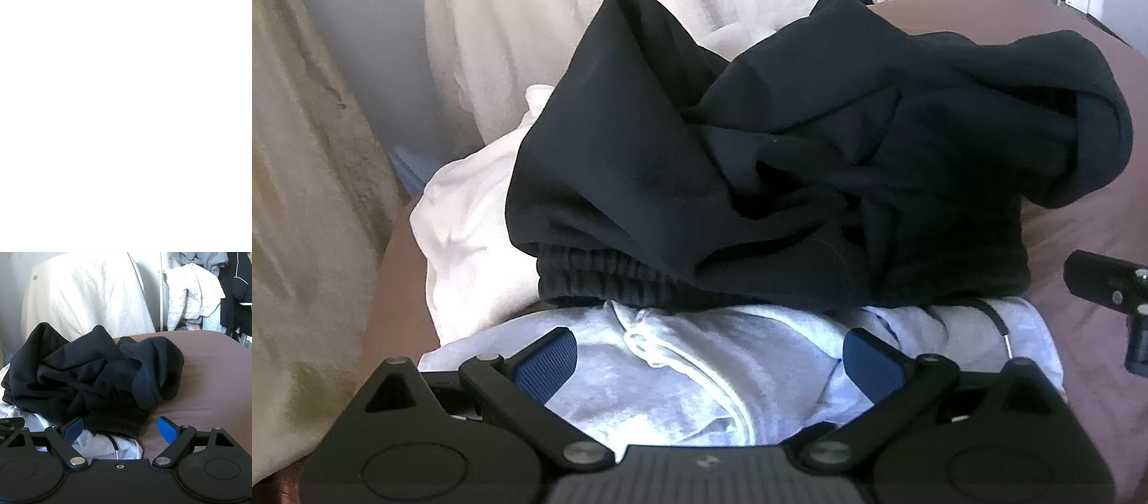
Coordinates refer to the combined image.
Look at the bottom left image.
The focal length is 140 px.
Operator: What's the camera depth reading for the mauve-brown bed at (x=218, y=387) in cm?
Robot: 31.4 cm
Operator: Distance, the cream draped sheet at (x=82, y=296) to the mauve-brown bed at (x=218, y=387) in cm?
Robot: 84.7 cm
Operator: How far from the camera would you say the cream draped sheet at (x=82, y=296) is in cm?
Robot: 76.5 cm
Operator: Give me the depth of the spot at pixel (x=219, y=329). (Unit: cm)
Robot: 119.7 cm
